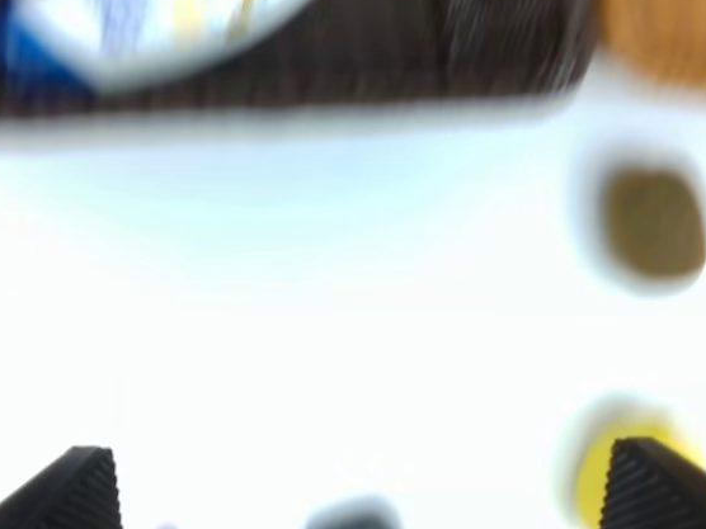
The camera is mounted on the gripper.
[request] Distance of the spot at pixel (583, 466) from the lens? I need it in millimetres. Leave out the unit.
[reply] 445
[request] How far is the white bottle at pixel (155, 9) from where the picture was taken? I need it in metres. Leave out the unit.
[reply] 0.345
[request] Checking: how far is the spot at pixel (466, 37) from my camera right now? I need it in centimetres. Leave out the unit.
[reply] 40.1
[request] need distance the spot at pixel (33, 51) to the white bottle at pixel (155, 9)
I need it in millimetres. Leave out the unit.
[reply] 57
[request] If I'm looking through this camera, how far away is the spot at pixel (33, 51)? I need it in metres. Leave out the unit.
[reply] 0.342
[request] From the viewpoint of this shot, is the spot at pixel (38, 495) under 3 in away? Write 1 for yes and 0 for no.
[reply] 0
